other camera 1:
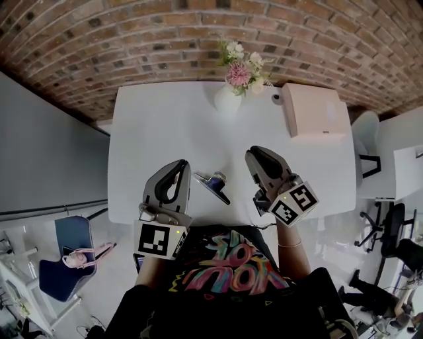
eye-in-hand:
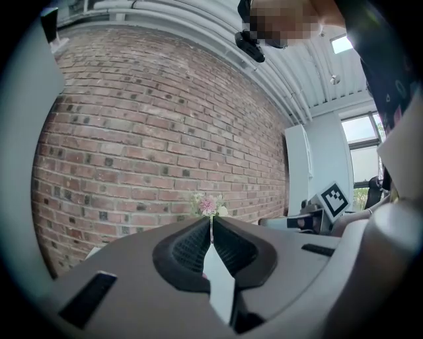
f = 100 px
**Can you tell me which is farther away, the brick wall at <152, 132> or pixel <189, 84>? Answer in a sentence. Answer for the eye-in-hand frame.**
Pixel <189, 84> is deeper.

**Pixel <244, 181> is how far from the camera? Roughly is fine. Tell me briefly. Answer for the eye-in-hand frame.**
75 centimetres or so.

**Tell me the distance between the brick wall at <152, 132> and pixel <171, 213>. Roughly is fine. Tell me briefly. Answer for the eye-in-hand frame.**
Just about 42 centimetres.

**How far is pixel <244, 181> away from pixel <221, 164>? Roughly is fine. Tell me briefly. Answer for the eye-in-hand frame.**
25 centimetres

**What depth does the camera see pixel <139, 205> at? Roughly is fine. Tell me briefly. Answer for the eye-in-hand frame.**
38 centimetres or so.

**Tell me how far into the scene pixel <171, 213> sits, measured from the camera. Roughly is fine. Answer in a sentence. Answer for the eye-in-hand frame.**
I'd say 45 centimetres.

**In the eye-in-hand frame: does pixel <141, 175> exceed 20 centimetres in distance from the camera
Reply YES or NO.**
YES.

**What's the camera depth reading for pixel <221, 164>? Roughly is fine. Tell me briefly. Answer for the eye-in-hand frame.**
Looks like 65 centimetres.

